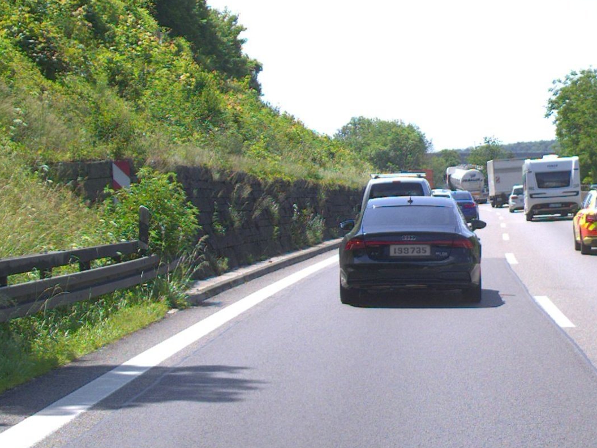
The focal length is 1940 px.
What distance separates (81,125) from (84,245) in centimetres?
678

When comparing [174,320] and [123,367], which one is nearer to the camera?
[123,367]

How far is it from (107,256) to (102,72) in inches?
541

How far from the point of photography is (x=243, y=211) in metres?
36.7

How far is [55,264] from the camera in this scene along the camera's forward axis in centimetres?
1976

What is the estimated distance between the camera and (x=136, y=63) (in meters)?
43.4

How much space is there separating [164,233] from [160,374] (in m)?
9.18

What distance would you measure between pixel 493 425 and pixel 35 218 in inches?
380

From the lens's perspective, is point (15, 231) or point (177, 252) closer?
point (15, 231)

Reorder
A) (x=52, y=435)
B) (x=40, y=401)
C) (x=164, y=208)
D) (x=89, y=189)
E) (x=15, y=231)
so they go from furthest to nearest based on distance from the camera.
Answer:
(x=89, y=189), (x=164, y=208), (x=15, y=231), (x=40, y=401), (x=52, y=435)

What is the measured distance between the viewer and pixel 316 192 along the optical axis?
5189cm

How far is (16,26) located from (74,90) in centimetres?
354

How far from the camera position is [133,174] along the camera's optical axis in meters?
27.8

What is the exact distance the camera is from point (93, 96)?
35.3 metres

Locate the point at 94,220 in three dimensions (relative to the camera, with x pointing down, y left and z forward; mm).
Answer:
(-54, 2686, 25697)

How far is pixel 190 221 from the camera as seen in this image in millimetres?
26357

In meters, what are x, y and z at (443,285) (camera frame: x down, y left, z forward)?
(0.77, -1.82, 24.30)

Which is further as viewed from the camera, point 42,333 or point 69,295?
point 69,295

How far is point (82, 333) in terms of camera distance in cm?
1868

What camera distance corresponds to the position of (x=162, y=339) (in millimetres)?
19527

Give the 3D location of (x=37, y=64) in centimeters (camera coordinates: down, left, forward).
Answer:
(-285, 470, 3507)

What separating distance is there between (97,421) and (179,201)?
44.9 ft

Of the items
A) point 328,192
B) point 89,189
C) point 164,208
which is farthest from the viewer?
point 328,192
